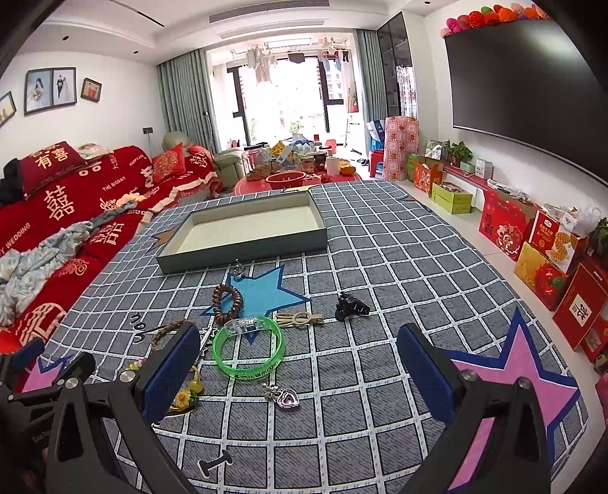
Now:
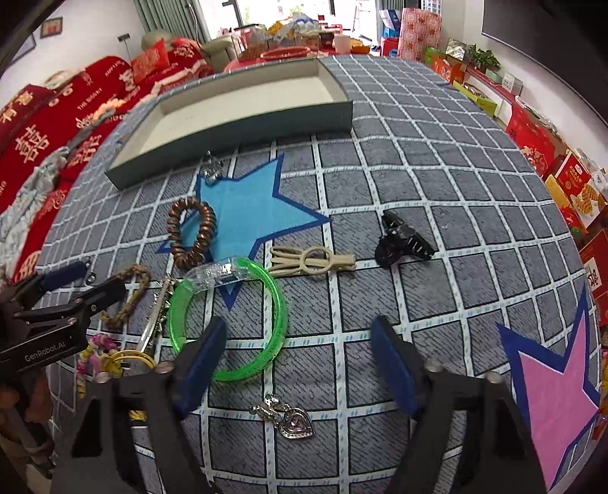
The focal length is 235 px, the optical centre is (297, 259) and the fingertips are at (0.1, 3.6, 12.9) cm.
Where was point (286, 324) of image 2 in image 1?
[284, 350]
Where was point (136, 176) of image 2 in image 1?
[181, 267]
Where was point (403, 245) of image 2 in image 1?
[350, 307]
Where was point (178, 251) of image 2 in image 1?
[218, 313]
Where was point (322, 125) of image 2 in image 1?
[308, 245]
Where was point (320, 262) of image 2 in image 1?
[304, 319]
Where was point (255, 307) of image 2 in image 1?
[266, 343]
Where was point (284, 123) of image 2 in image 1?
[284, 244]
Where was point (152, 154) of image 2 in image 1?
[191, 254]
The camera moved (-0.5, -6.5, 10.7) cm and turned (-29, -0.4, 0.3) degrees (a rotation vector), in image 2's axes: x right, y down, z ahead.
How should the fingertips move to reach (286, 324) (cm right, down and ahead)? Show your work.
Same point in image 1: (284, 350)
Lens distortion: small
Corrected for the turn = (284, 350) rotated by (29, 0.4, -0.3) degrees = (287, 227)
Parallax in y = 227 - 324 = -97 px
Pixels from centre = 227 - 259 = -32 px
Depth = (focal length * move down - pixels from centre * move ahead) / parallax = (235 * (-6.5) - (-32) * 10.7) / (-97) = (-1527.5 - (-342.4)) / (-97) = -1185.1 / (-97) = 12.2 cm
Right of the camera = (x - centre x) * depth / focal length = (286 - 297) * 12.2 / 235 = -0.6 cm
Down from the camera = (y - centre y) * depth / focal length = (324 - 259) * 12.2 / 235 = 3.4 cm
Offset = (right, down, depth) - fingertips = (-0.6, 3.4, 12.2) - (0.1, 3.6, 12.9) = (-0.7, -0.2, -0.7) cm
Between the fingers? yes
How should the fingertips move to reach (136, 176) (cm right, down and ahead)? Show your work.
Same point in image 1: (181, 267)
Lens distortion: too large to triangulate
Depth: about 21.4 cm
Right of the camera: about -18.8 cm
Down from the camera: about -9.8 cm
Offset = (right, down, depth) - fingertips = (-18.8, -9.8, 21.4) - (0.1, 3.6, 12.9) = (-18.9, -13.4, 8.5) cm
Between the fingers? no
